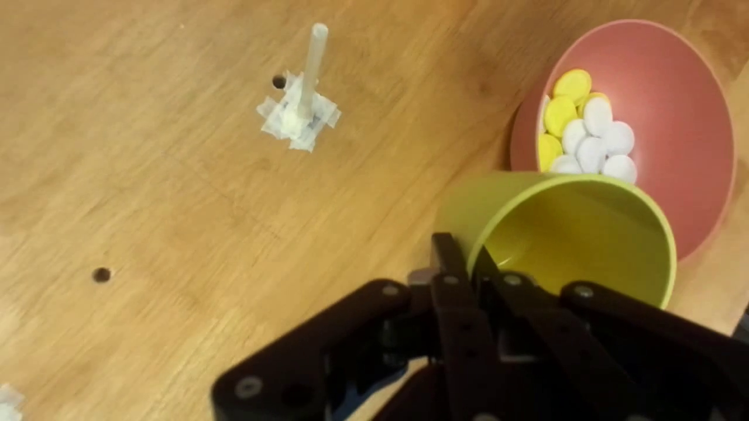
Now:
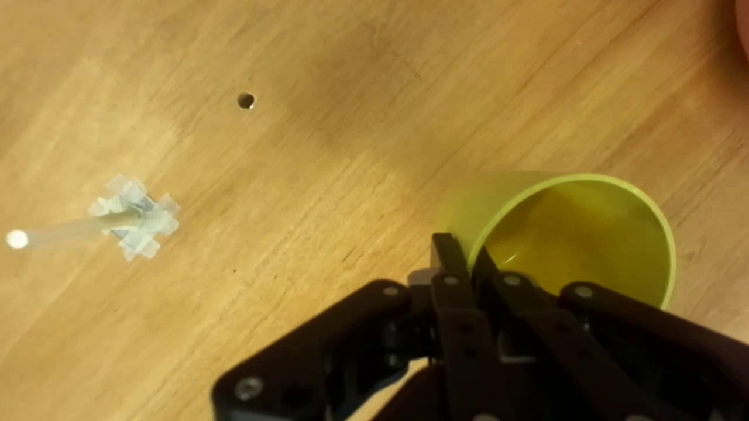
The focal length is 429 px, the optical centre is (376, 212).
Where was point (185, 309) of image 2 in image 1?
out of view
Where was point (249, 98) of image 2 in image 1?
[105, 272]
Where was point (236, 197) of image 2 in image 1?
[93, 375]
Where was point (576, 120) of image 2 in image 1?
[413, 259]
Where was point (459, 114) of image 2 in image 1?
[316, 264]
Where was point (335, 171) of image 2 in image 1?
[203, 331]
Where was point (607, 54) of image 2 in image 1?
[429, 205]
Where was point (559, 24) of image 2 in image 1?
[390, 184]
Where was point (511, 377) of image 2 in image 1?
on the gripper
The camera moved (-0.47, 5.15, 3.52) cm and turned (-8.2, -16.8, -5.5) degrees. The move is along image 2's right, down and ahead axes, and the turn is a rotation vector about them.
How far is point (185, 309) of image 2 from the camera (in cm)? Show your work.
Match in image 1: out of view, so can't triangulate
Depth by eye ~ 27.1 cm
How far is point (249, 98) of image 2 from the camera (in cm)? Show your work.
Match in image 1: (105, 272)
Lens distortion: small
With the camera's turn undone = (105, 272) rotated by (8.2, 16.8, 5.5) degrees = (257, 189)
Disparity in y = 189 - 98 = 91 px
Pixels from centre = 189 - 212 = -23 px
Depth = (focal length * move down - pixels from centre * move ahead) / disparity = (429 * 5.15 - (-23) * 3.52) / 91 = (2209.35 - (-80.96)) / 91 = 2290.31 / 91 = 25.2 cm
